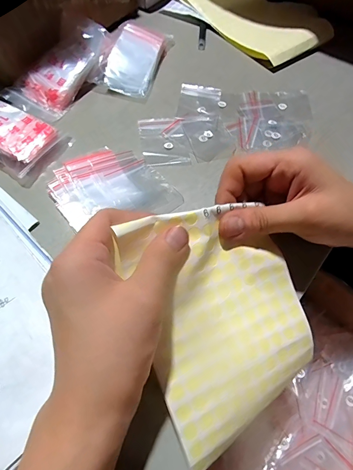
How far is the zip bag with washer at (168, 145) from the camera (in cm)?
34.3
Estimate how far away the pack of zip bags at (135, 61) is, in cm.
39.4
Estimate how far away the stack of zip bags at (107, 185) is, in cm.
30.1
